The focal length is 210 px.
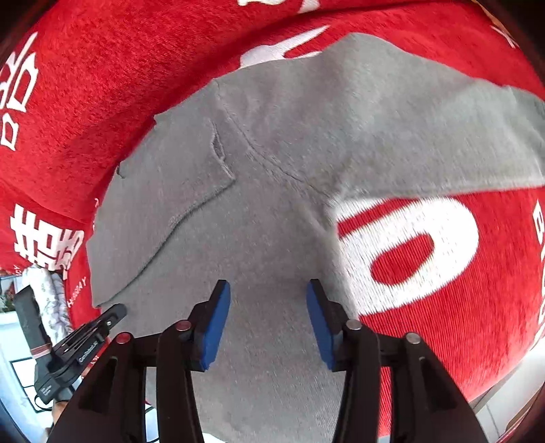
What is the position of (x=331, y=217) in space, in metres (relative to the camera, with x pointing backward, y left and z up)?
(-0.126, -0.040, 0.008)

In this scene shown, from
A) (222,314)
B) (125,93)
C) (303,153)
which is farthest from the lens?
(125,93)

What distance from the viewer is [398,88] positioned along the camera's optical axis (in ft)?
0.339

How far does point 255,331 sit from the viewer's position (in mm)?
143

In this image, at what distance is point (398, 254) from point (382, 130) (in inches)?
3.18

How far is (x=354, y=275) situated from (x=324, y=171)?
0.068m

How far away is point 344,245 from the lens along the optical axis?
0.400 ft

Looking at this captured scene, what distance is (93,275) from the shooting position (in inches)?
11.51

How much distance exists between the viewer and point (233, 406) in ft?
0.469

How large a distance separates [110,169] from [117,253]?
0.190m

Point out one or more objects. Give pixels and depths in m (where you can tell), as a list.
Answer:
- red cloth (442, 272): 0.094 m
- patterned fabric (51, 300)

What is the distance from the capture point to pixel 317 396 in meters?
0.113

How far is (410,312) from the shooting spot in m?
0.101

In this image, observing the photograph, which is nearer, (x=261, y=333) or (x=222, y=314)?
(x=222, y=314)

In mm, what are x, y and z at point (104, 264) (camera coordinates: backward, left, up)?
(-270, 274, -55)

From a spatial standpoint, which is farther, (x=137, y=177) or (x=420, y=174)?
(x=137, y=177)

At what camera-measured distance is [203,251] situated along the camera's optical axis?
17.3cm

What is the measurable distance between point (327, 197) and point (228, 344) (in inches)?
5.37
